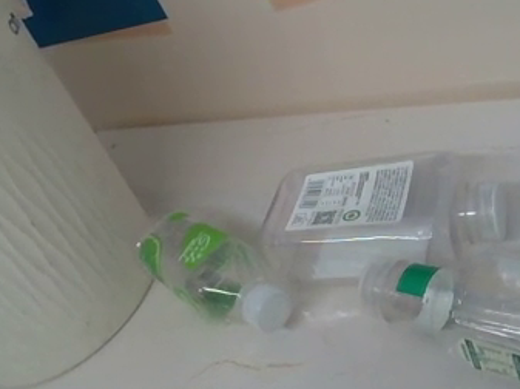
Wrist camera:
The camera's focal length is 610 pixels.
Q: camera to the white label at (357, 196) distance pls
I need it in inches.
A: 16.8 inches
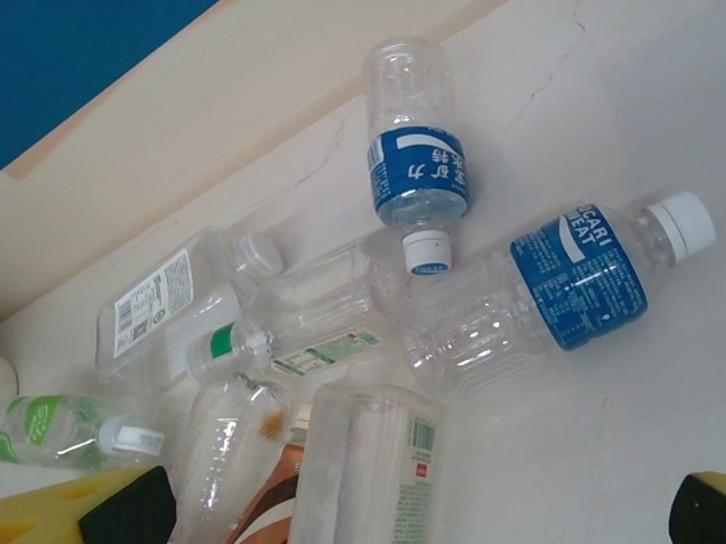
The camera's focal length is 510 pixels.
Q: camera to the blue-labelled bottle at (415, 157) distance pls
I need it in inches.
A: 12.6 inches
